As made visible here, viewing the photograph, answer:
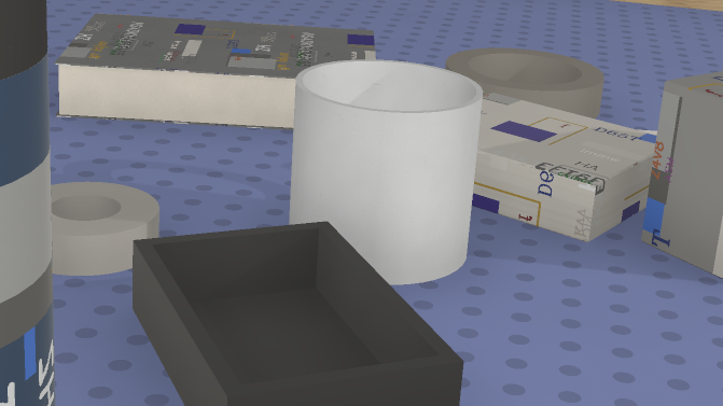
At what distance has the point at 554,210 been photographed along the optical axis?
2.101ft

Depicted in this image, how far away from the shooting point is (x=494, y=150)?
66.1 cm

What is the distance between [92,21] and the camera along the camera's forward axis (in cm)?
85.3

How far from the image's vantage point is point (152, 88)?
76.1 centimetres

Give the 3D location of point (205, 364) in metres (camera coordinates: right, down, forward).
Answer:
(-0.053, 0.055, 0.435)

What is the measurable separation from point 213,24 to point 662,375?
460 millimetres

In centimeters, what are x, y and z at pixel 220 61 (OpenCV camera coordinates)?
(-8.6, -8.6, 77.9)

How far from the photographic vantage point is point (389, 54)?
37.53 inches

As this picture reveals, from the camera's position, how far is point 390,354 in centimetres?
48.9

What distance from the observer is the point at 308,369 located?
0.490 m

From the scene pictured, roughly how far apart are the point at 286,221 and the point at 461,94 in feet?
0.357

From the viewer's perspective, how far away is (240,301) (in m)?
0.542

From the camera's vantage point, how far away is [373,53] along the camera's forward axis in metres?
0.822

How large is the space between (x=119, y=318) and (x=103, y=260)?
0.144ft

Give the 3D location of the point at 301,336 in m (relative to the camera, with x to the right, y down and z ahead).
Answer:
(-0.024, 0.054, 0.516)
